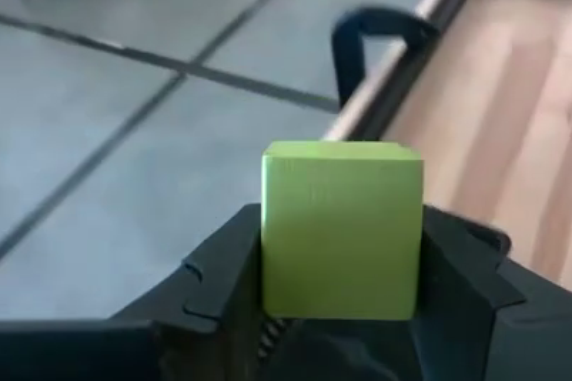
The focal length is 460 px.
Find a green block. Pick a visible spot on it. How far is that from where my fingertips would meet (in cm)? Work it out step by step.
Where the fingertips would meet: pixel (330, 228), depth ≈ 11.0 cm
Green block: pixel (343, 187), depth ≈ 8.4 cm
Ahead = object depth - fingertip depth = 8.4 - 11.0 = -2.6 cm
Right of the fingertips ≈ 0.0 cm
Down from the fingertips ≈ -1.2 cm
Straight-line distance = √(ahead² + right² + down²) = √((-2.6)² + 0.0² + (-1.2)²) = 2.9 cm
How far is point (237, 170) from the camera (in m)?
1.640
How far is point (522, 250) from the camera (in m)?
0.284
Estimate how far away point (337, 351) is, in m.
0.264
